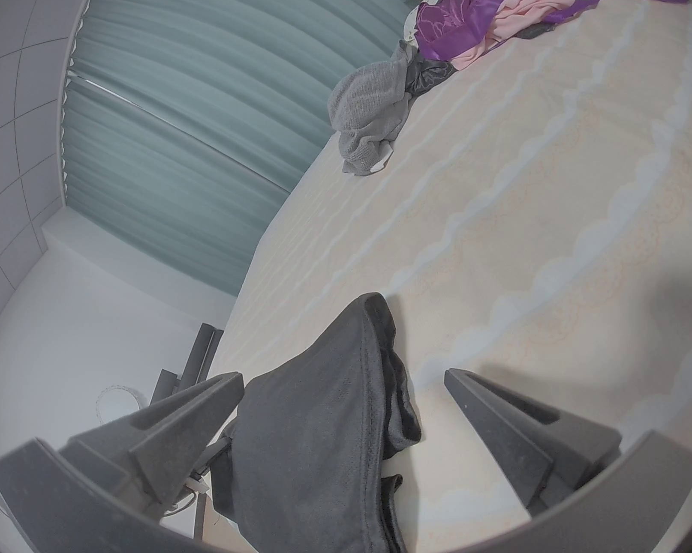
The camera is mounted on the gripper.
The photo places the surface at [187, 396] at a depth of 6 cm.
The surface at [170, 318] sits 216 cm from the camera.
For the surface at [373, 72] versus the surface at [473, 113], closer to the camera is the surface at [473, 113].
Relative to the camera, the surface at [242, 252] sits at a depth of 210 cm.
